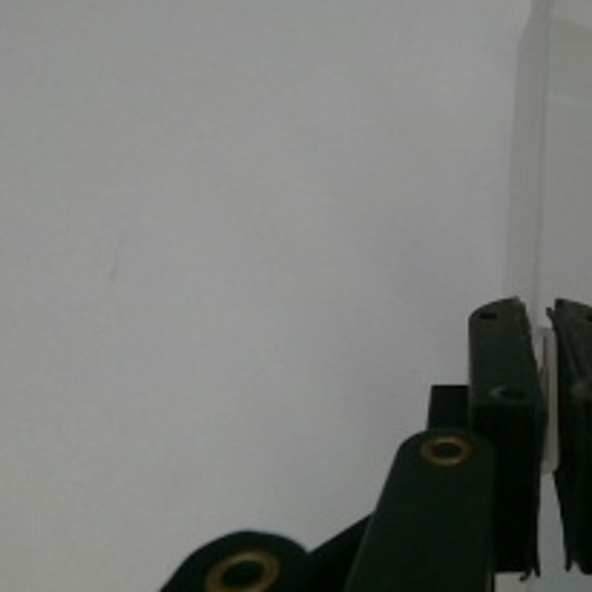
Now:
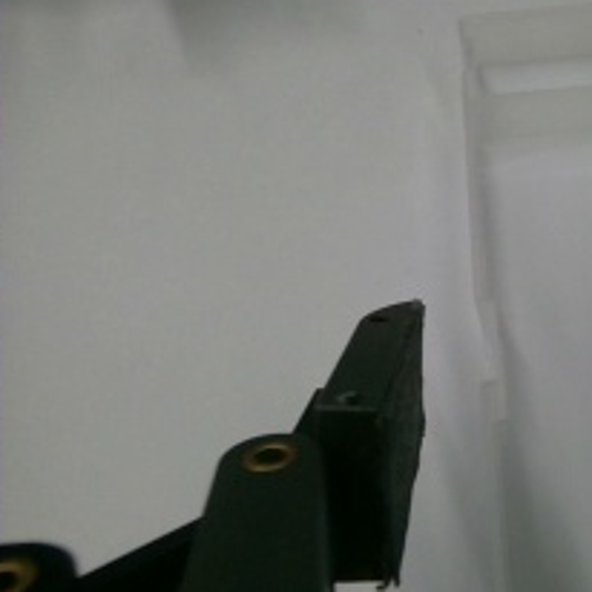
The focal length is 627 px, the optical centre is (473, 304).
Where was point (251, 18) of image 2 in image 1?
out of view
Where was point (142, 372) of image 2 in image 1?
out of view
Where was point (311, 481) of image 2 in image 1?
on the gripper
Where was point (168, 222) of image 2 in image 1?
out of view
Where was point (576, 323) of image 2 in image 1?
out of view
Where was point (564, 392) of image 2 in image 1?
out of view
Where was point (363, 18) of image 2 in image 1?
out of view
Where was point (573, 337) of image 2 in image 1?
out of view
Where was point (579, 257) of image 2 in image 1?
out of view
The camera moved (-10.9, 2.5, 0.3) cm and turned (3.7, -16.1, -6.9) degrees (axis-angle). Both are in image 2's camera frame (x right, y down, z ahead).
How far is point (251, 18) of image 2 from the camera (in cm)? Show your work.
Same point in image 1: out of view, so can't triangulate
Estimated depth ~ 25.9 cm
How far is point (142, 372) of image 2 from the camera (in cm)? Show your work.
Same point in image 1: out of view, so can't triangulate
Estimated depth ~ 17.0 cm
